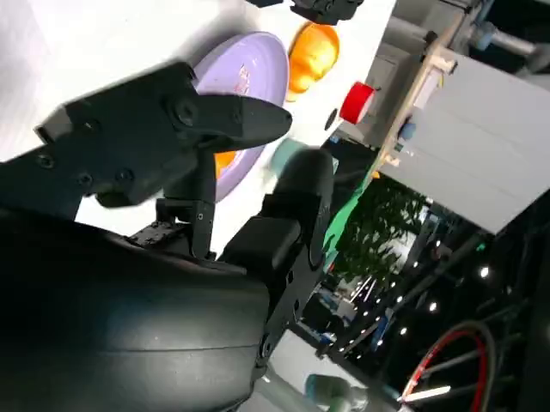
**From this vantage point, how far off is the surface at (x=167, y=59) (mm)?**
248

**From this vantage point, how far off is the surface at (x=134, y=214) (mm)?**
321

